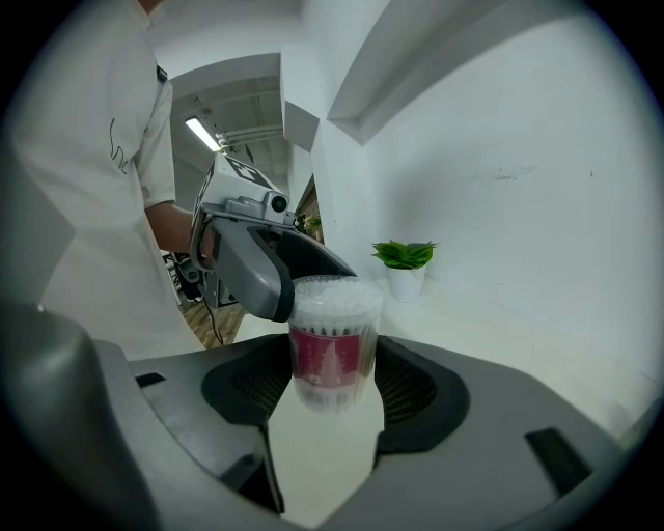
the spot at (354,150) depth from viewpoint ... 26.0 inches.
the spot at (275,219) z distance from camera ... 6.2 inches.
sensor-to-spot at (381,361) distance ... 3.2 inches.
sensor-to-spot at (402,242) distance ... 22.9 inches.
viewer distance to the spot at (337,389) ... 3.0 inches.
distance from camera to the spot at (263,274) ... 2.7 inches.
